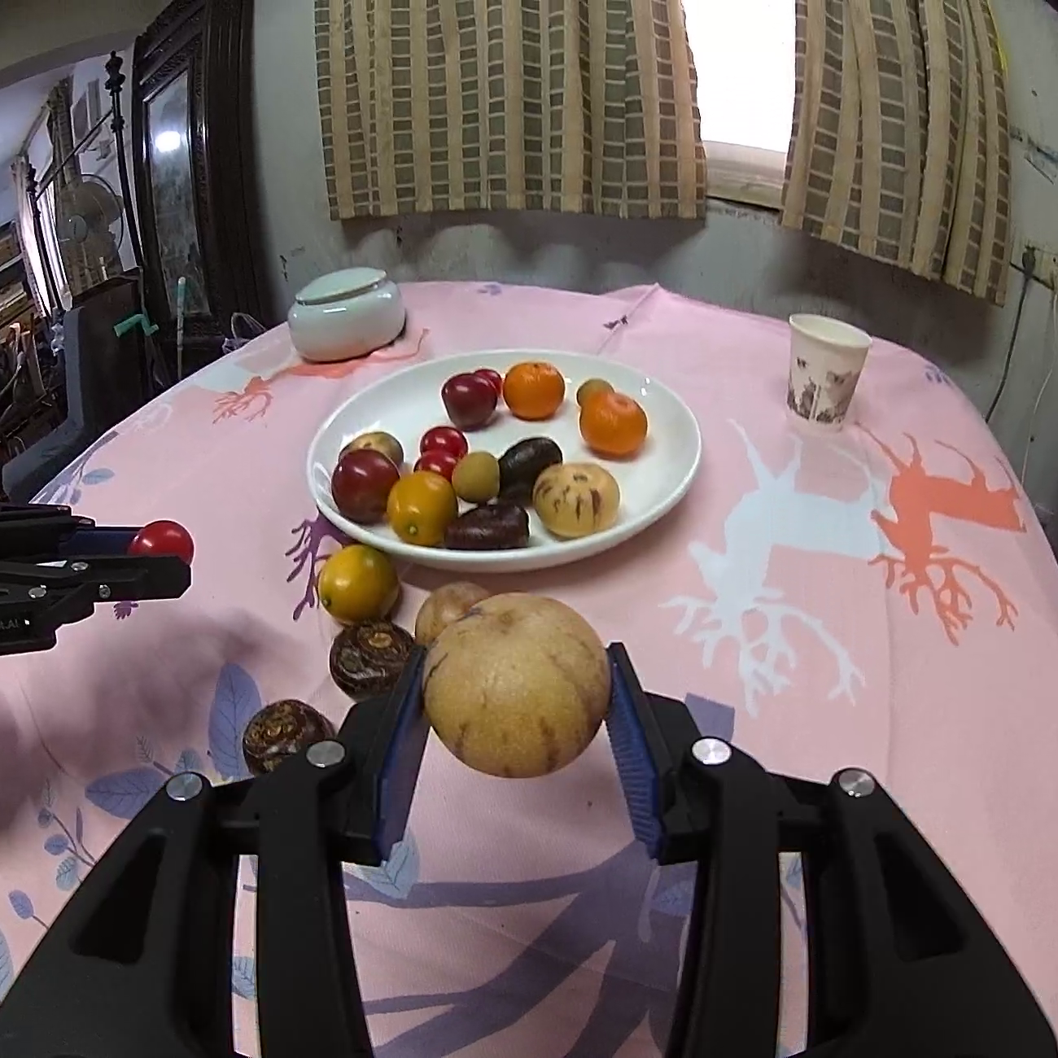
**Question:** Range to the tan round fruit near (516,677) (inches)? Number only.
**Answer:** 3.6

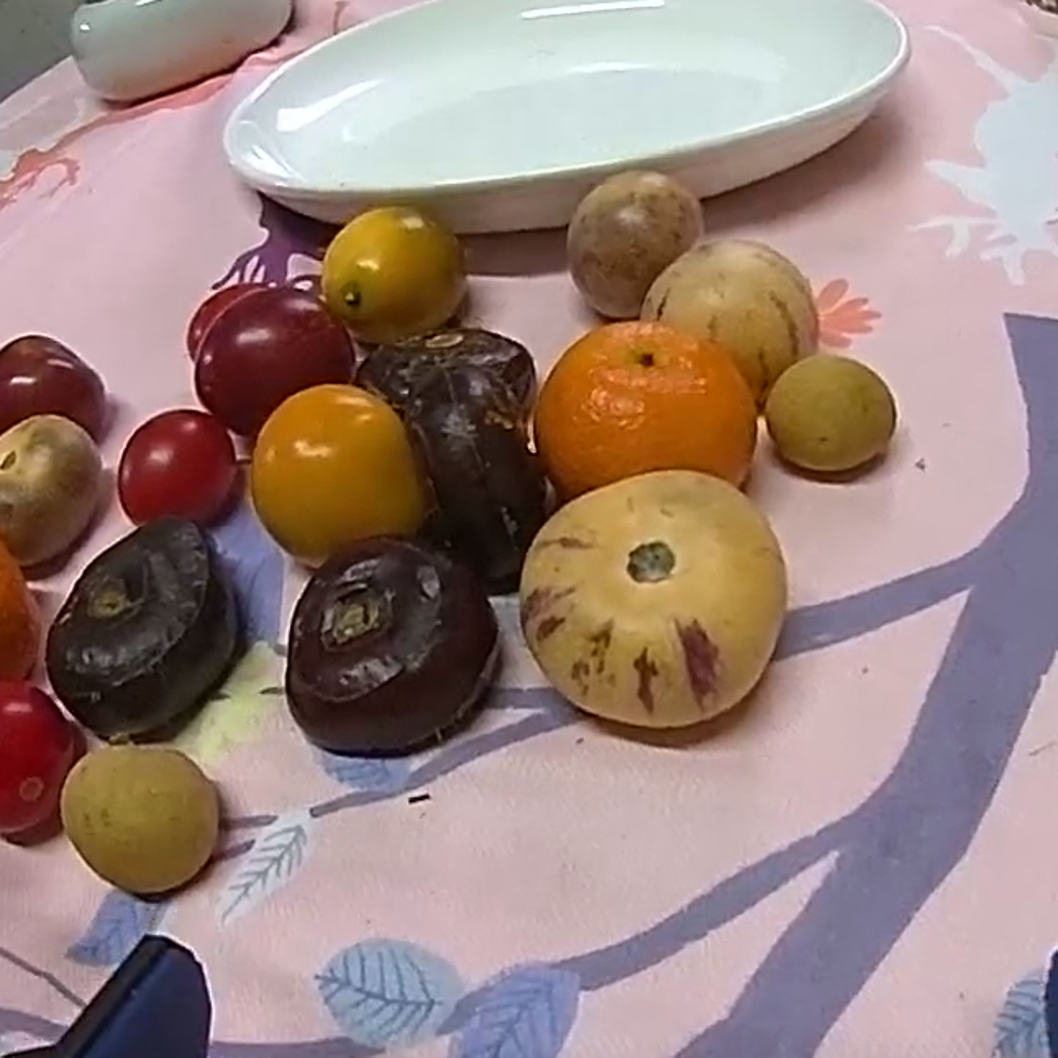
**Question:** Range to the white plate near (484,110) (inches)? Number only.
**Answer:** 14.1

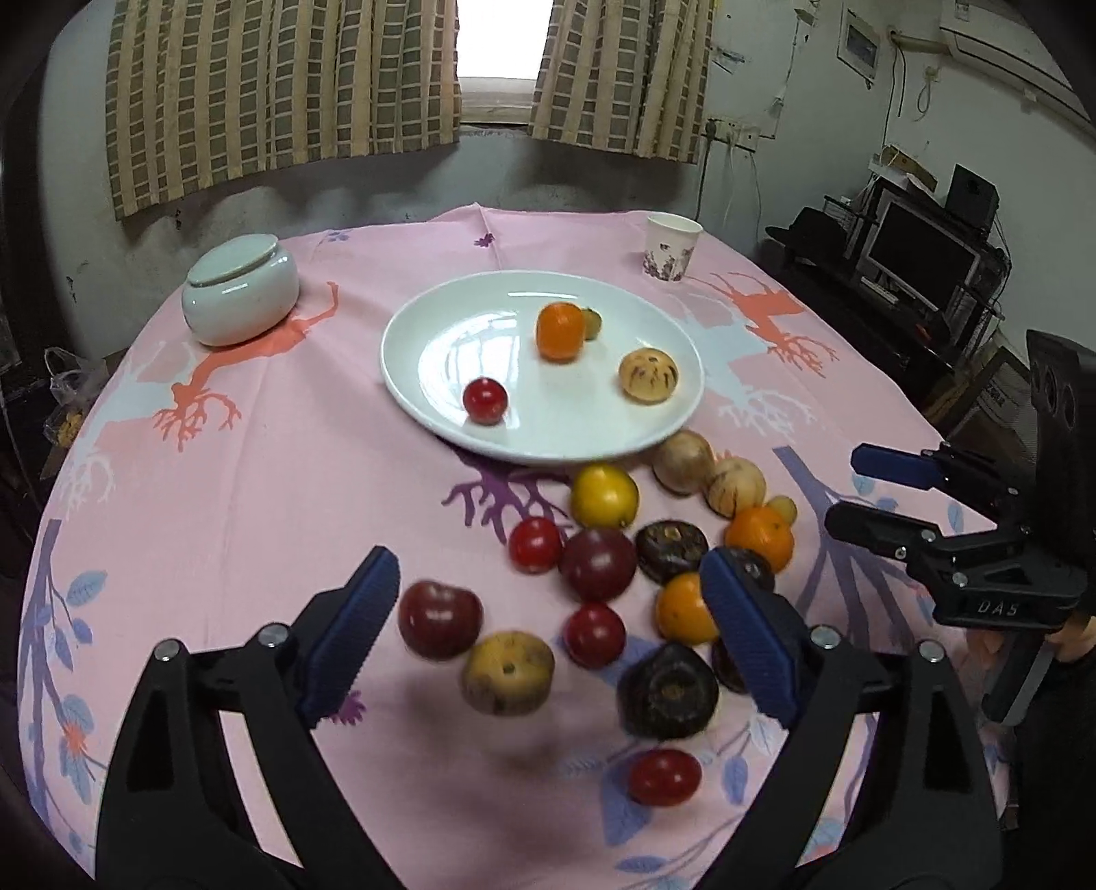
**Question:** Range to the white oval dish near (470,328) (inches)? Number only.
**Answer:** 14.5

